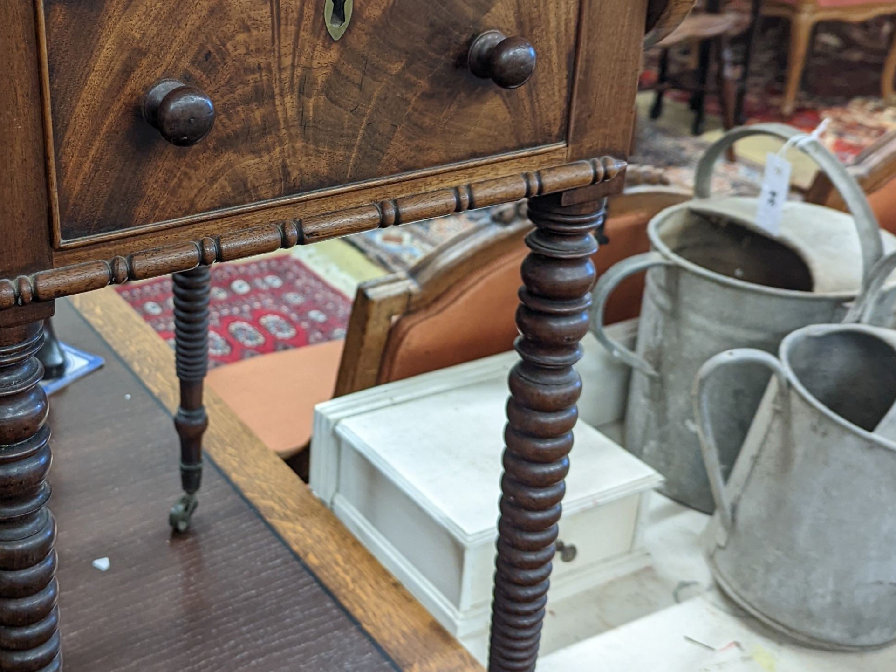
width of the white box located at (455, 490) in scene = 0.31 meters
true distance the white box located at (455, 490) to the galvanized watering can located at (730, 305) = 0.34 meters
